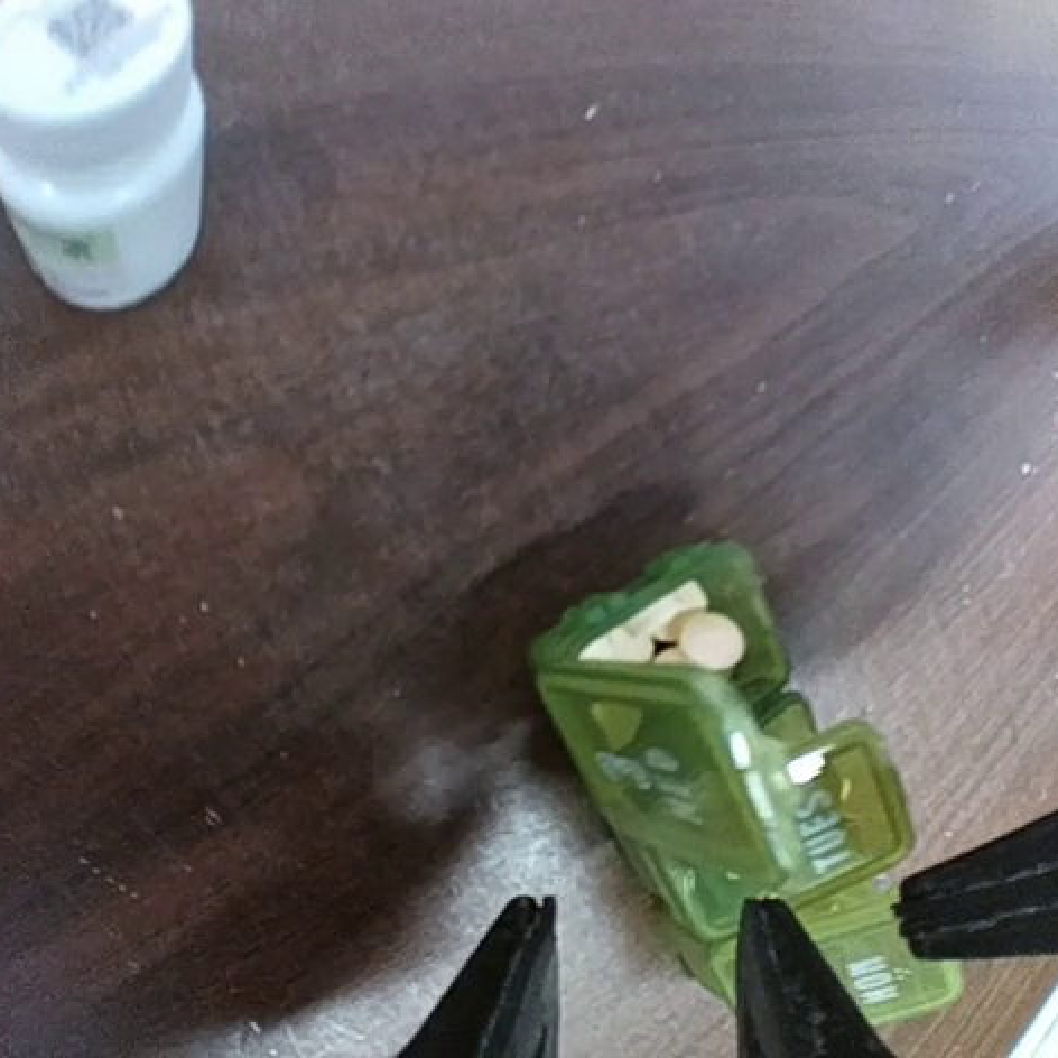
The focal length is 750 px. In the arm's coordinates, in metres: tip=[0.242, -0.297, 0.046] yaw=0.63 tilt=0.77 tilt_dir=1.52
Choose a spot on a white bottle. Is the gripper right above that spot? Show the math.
White bottle: at (86, 81)
Going straight down, the gripper lands at: (537, 864)
Gap right in the image ≈ -0.078 m
Gap up in the image ≈ 0.093 m
Image right, in the arm's axes = (cos(yaw), sin(yaw)) = (cos(0.63), sin(0.63)) = (0.808, 0.589)
Image up, in the arm's axes = (-sin(yaw), cos(yaw)) = (-0.589, 0.808)
Move = gap right × image right + gap up × image up = -0.078 × (0.808, 0.589) + 0.093 × (-0.589, 0.808) = (-0.118, 0.029) m
Target = tip + move = (0.242, -0.297) + (-0.118, 0.029) = (0.124, -0.268) m
Distance to move = √((-0.118)² + 0.029²) = 0.122 m
Lined up (within 0.02 m)? 0.122 ≥ 0.02, so no
